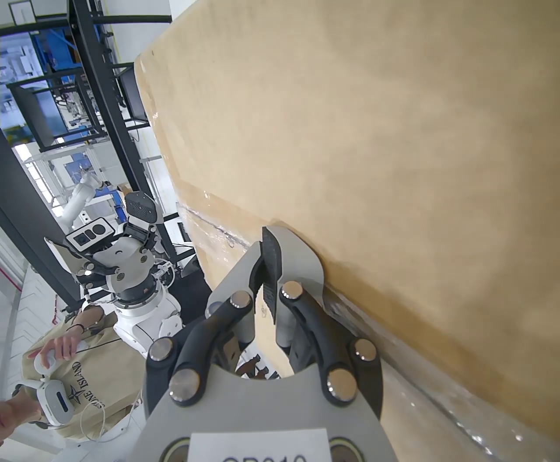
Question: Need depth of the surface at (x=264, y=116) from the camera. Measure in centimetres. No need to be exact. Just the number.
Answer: 8

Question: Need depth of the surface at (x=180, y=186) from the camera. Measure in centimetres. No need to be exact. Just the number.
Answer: 20

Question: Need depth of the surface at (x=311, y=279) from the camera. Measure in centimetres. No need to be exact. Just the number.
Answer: 9

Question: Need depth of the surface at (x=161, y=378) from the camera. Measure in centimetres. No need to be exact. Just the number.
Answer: 6

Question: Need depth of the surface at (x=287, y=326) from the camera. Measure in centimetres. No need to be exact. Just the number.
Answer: 8

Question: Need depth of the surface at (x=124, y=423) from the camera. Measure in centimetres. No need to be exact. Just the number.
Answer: 45

